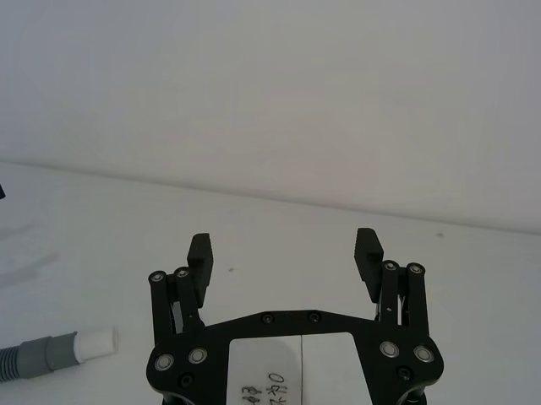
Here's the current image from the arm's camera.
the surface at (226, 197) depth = 0.482 m
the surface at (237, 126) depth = 0.447 m
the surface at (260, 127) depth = 0.441 m
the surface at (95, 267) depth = 0.356 m
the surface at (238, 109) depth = 0.434 m
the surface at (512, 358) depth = 0.281 m
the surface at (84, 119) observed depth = 0.497 m
